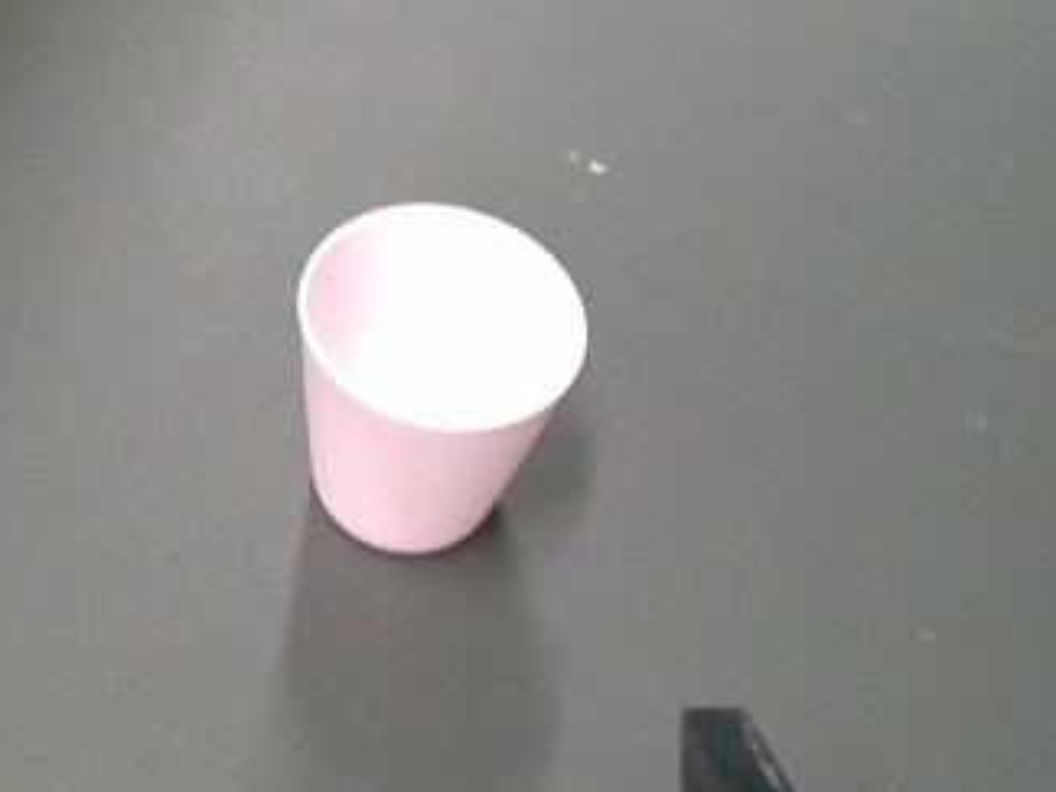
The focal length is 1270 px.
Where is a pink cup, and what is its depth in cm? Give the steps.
Location: (441, 321)
Edges: (327, 503), (501, 224)
Apparent size = √((501 - 327)² + (503 - 224)²) = 329 px
Real size ≈ 9.3 cm
Distance = focal length × real size / apparent size = 1270 × 9.3 / 329 = 35.9 cm
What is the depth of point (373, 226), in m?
0.35
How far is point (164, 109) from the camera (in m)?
0.48
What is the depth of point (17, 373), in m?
0.40
